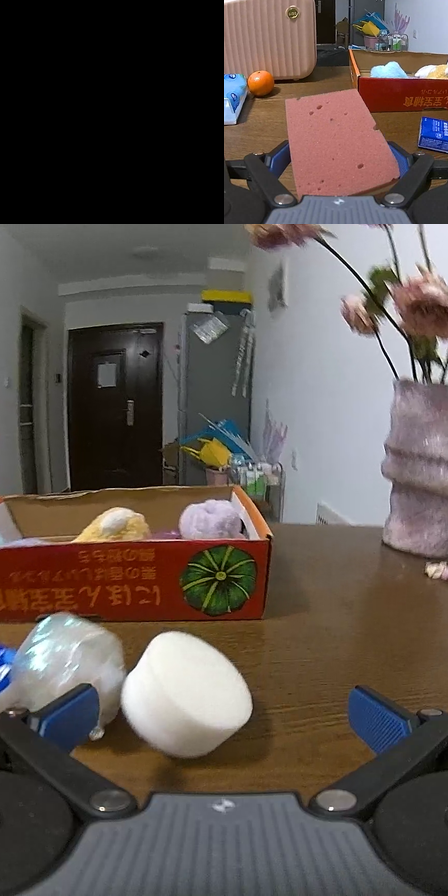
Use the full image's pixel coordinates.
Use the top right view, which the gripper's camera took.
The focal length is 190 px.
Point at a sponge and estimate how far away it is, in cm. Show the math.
Pixel: (338, 141)
Endpoints: (289, 151), (384, 137)
Size in pixels = sqrt((384 - 289)^2 + (151 - 137)^2) = 96 px
Physical size: about 6.7 cm
Depth = focal length * physical size / size in pixels = 190 * 6.7 / 96 = 13.3 cm
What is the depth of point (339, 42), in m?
4.411
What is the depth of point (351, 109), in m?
0.152
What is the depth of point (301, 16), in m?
0.405
